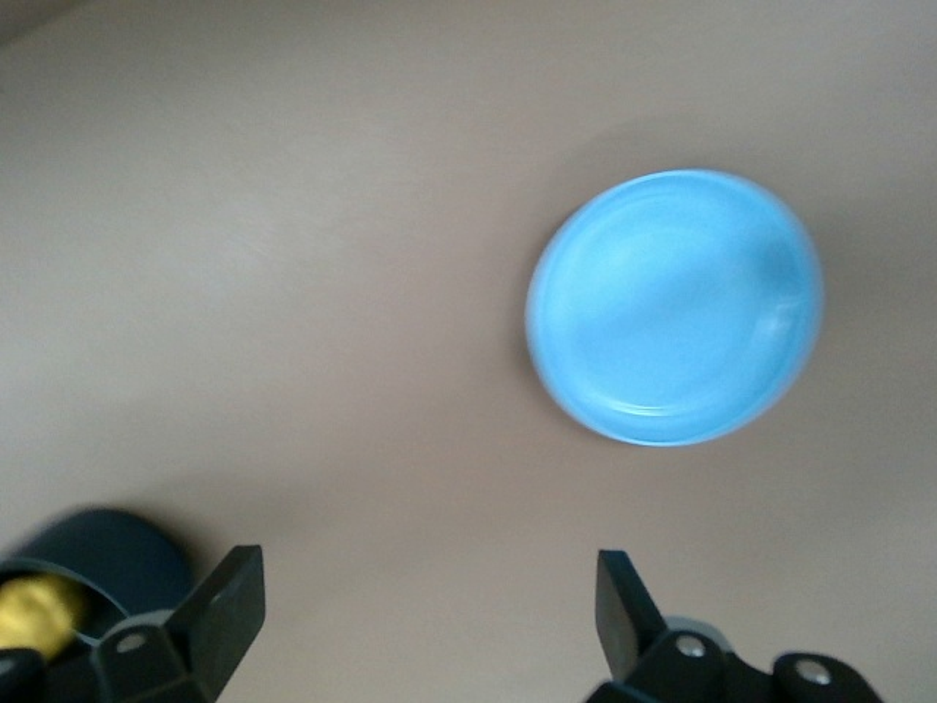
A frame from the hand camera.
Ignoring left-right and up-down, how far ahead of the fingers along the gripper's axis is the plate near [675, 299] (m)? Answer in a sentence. Along where the gripper points, the separation between its tips and the plate near [675, 299] is 0.259 metres.
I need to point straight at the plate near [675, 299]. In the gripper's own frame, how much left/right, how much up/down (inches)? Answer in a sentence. Aligning the claw with the plate near [675, 299] in the tool frame takes 6.4 inches right and 2.8 inches up.
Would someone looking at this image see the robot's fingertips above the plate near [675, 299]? No.
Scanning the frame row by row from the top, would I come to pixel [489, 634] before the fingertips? No.
